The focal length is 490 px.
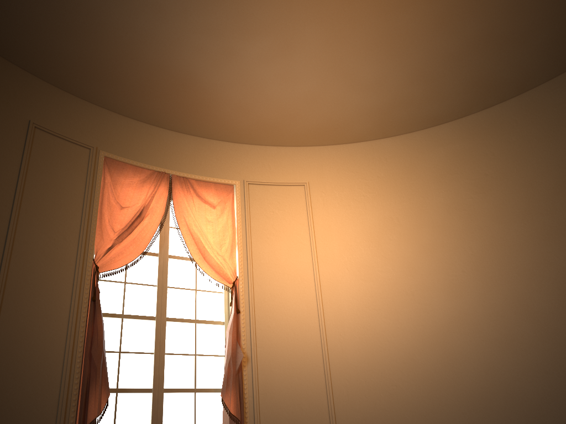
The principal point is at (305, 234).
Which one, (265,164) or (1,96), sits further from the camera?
(265,164)

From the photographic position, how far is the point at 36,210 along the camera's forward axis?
3866 millimetres

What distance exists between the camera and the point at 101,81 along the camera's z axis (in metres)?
4.41

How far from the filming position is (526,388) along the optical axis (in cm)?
414

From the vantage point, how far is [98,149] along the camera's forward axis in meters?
4.49

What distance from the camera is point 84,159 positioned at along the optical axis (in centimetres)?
436

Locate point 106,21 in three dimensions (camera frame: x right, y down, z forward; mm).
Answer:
(-1567, -1680, 3865)

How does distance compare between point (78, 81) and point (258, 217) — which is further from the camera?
point (258, 217)

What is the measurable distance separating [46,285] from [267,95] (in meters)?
2.59

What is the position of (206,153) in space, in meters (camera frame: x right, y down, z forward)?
(-1.04, -0.86, 5.18)

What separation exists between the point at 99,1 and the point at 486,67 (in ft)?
11.3

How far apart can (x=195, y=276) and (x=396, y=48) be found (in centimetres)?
282

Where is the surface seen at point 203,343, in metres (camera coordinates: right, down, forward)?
(-0.94, 1.00, 4.49)

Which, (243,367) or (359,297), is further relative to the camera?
(359,297)

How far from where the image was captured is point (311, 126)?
17.2 ft

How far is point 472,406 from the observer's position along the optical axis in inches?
166

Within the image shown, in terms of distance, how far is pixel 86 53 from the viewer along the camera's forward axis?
413cm

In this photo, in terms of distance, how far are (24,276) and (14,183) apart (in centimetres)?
75

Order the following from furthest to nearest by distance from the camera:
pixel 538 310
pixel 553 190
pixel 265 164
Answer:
pixel 265 164
pixel 553 190
pixel 538 310

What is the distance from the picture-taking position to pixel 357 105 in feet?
16.5

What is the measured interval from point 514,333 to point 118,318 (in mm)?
3462

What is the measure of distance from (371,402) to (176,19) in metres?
3.61

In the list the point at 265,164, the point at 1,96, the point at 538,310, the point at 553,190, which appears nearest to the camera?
the point at 1,96
